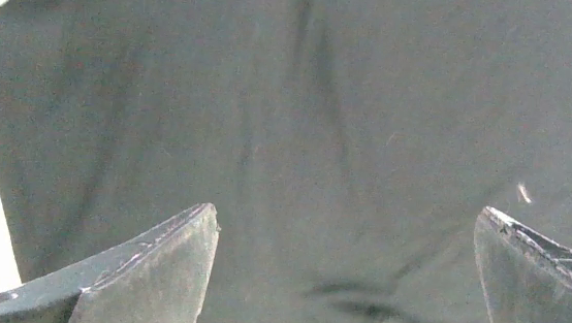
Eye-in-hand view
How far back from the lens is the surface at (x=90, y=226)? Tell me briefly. About 28.9 centimetres.
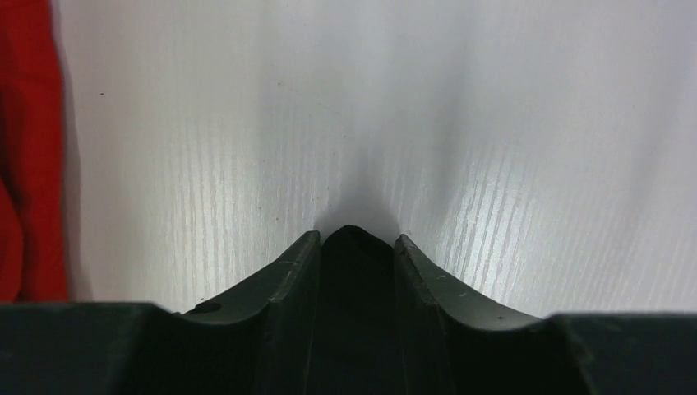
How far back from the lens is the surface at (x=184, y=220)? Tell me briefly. About 14.9 centimetres.
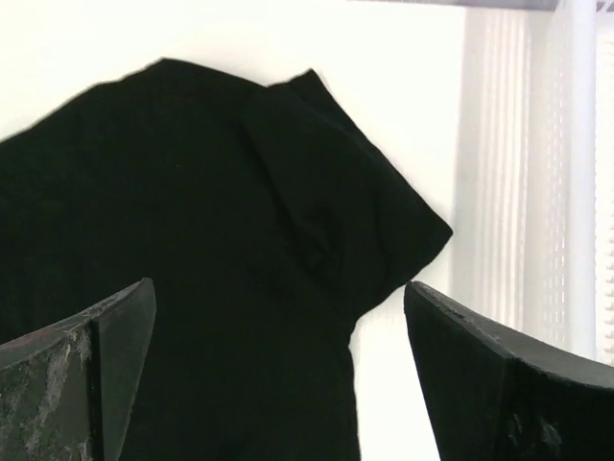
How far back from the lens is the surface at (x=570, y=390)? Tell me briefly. About 6.5 centimetres.
